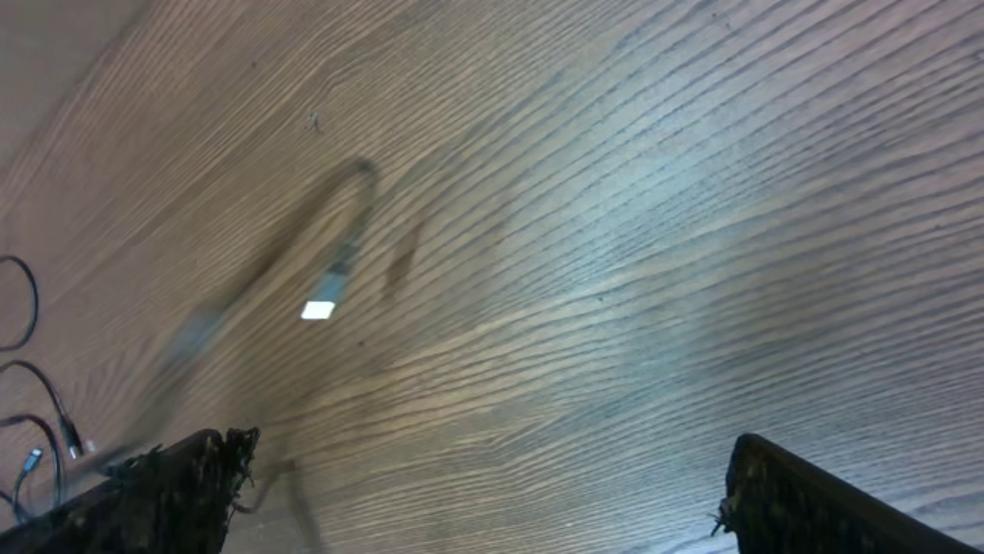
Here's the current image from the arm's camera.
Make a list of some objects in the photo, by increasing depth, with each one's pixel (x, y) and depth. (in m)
1. black cable: [331, 290], 0.383 m
2. black cable: [69, 433], 0.541 m

